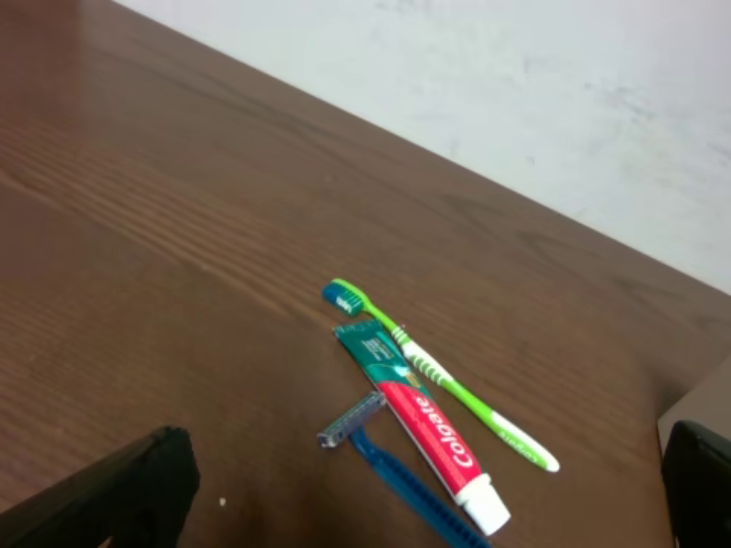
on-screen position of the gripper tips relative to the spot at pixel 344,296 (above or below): below
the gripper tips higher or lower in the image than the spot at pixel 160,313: lower
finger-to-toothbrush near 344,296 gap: 241mm
